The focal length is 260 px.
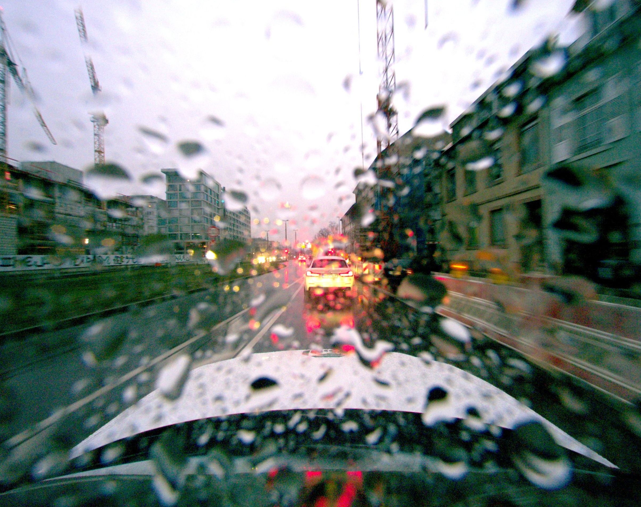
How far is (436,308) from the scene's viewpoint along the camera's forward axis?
619cm

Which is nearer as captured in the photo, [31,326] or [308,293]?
[31,326]

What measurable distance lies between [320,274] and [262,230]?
252 inches

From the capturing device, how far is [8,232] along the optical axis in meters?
33.1

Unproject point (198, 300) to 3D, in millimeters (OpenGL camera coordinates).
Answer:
(-6016, -2264, -12624)

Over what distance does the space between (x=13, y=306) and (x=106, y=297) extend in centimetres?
266

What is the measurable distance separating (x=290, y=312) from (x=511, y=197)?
12.9 metres

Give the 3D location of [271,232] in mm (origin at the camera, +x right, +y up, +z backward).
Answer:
(-2641, 1092, -13624)

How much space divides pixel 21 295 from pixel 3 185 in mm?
37225

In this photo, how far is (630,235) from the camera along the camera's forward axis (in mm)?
8592

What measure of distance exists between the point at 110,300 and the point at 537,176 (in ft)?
59.2

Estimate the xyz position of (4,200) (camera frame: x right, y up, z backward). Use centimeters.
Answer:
(-5034, 837, -4071)

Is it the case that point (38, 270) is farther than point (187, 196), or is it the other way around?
point (38, 270)

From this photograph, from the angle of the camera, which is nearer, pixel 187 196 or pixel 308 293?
pixel 308 293

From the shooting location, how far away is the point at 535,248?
41.7 feet

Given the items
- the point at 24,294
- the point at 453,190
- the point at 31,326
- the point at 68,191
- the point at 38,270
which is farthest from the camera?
the point at 68,191

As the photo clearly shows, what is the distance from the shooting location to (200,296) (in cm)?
1266

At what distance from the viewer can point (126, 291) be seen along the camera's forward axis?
11654 mm

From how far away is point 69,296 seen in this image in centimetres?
1168

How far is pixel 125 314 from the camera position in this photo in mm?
7079

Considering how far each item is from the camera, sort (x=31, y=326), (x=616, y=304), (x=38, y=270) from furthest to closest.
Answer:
(x=38, y=270), (x=31, y=326), (x=616, y=304)

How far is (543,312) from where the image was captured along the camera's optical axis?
3166 mm

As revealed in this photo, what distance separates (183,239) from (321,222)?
213 ft
